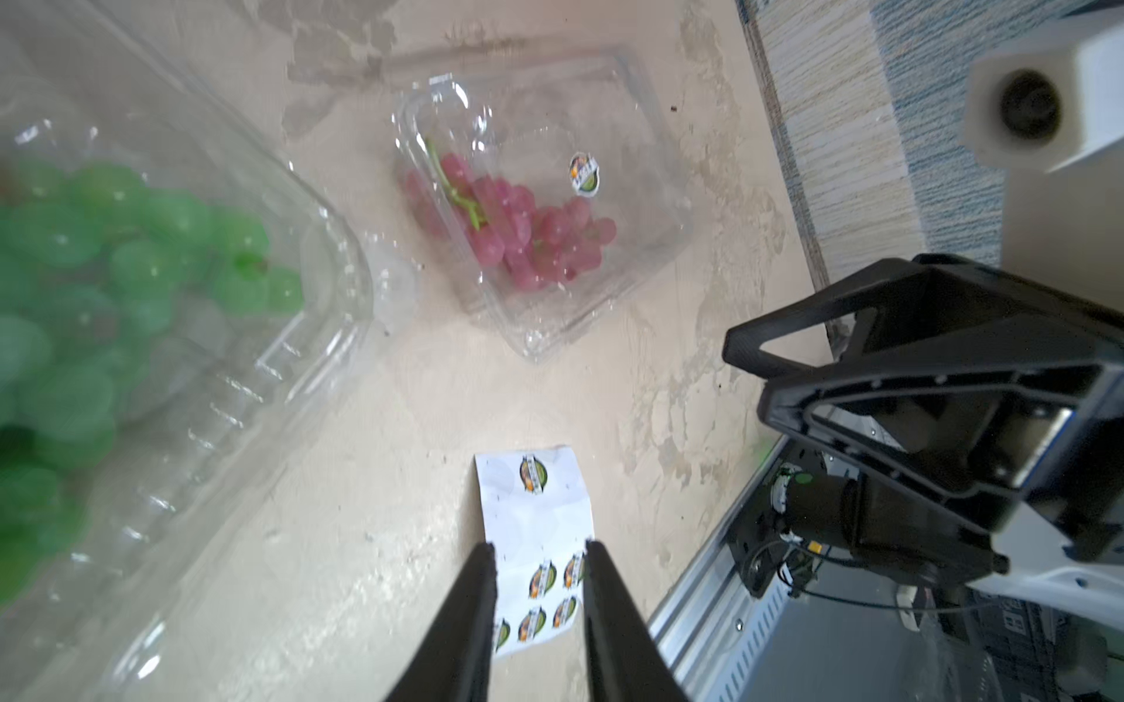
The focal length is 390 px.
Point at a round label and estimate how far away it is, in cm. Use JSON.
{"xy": [583, 174], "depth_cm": 21.4}
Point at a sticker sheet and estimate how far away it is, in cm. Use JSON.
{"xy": [534, 498], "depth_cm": 24.4}
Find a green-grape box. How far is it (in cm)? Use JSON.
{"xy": [153, 244], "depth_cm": 12.9}
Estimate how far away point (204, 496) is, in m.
0.163
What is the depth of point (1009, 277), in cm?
14.9
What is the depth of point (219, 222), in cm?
14.2
